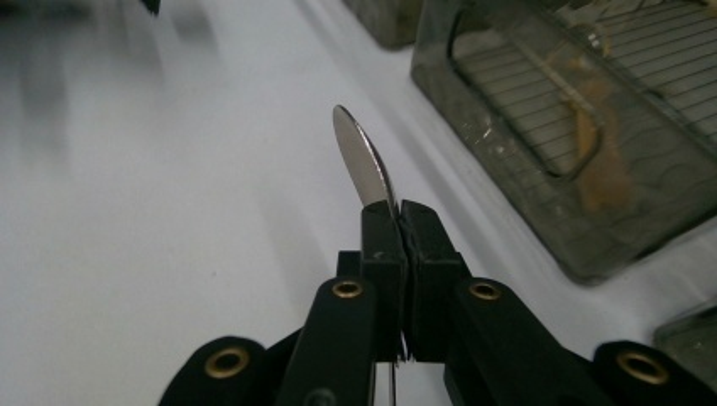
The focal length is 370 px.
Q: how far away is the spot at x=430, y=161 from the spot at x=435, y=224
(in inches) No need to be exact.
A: 4 inches
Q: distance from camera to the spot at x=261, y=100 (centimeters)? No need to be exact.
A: 20 centimeters
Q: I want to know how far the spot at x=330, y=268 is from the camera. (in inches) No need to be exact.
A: 6 inches
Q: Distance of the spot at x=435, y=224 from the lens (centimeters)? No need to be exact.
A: 9 centimeters
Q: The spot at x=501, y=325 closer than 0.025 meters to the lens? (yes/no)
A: no
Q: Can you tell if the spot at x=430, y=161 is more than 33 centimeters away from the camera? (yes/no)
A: no
